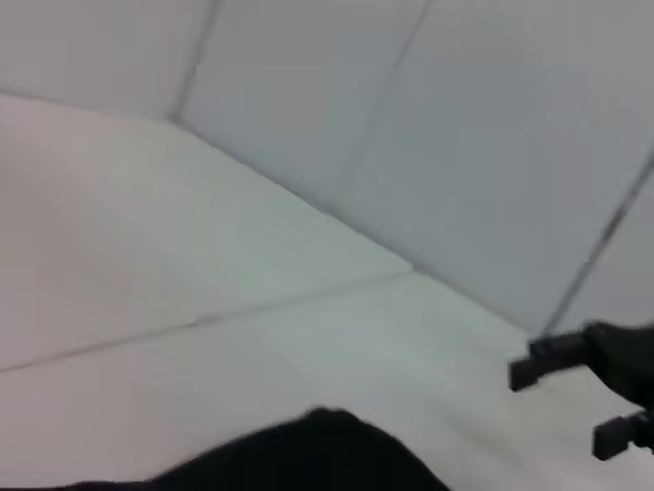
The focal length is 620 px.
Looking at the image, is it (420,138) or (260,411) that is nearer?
(260,411)

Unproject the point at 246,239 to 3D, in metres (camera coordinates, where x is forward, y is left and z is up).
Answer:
(0.758, 0.089, 0.012)

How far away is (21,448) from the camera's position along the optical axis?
33.2 centimetres

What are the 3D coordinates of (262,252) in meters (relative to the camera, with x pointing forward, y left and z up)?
(0.739, 0.069, -0.003)

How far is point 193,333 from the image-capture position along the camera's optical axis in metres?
0.51

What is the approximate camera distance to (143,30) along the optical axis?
40.29 inches

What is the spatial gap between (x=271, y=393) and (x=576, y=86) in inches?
23.61

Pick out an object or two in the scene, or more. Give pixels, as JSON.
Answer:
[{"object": "shirt", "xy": [306, 454]}]

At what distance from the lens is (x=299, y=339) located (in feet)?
1.88

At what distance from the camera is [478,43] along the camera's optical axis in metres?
0.88

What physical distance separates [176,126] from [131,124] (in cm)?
13.4

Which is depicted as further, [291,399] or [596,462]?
[596,462]

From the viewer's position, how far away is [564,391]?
2.345ft

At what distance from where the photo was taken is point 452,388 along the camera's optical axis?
1.986ft

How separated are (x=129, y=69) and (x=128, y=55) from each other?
23mm

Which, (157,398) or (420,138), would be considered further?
(420,138)

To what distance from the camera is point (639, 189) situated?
787 millimetres

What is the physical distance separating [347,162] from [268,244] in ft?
0.95
